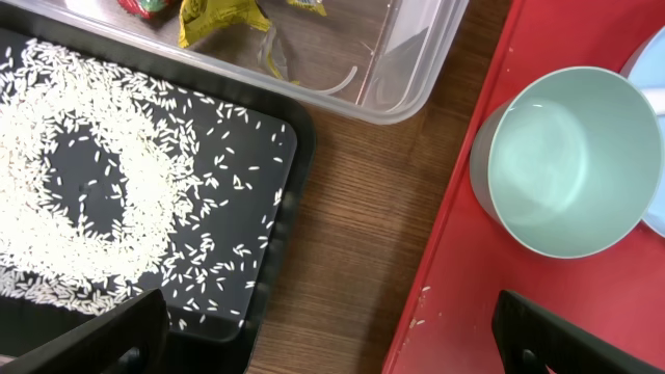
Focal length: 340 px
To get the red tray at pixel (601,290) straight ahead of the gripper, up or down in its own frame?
down
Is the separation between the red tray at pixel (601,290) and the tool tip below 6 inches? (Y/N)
N
